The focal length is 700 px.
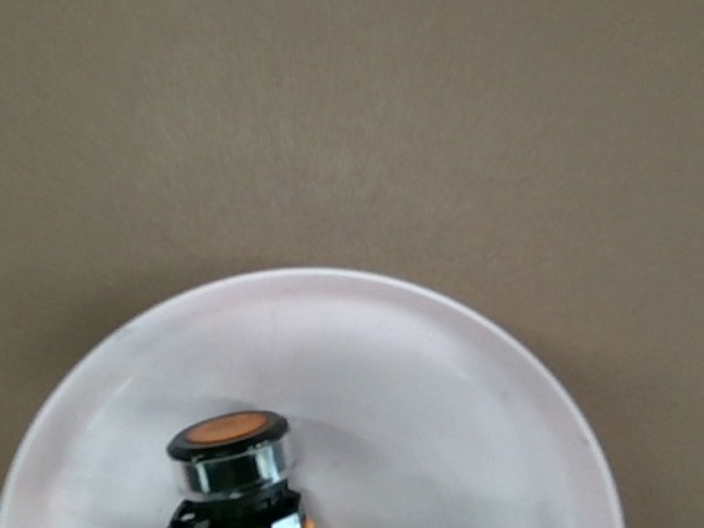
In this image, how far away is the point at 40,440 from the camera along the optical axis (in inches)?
7.75

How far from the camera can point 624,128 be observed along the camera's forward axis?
0.213m

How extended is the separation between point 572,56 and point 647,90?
0.084ft

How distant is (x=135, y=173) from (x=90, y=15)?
4.8 centimetres

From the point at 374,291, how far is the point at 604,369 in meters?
0.078

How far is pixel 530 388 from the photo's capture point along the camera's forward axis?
20.3 cm

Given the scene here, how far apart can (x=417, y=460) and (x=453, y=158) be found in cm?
9.3

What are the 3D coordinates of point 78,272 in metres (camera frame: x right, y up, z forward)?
(-0.083, -0.003, 0.214)

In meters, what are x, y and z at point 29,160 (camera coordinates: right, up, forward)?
(-0.097, 0.031, 0.213)

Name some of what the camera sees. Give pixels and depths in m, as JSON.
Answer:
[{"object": "plate", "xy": [510, 419], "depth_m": 0.206}]

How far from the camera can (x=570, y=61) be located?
21.3 cm

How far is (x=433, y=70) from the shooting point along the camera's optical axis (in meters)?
0.213

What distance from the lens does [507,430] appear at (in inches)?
8.14

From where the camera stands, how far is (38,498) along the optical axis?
203 mm

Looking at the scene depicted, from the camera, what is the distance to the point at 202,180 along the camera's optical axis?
8.40 inches
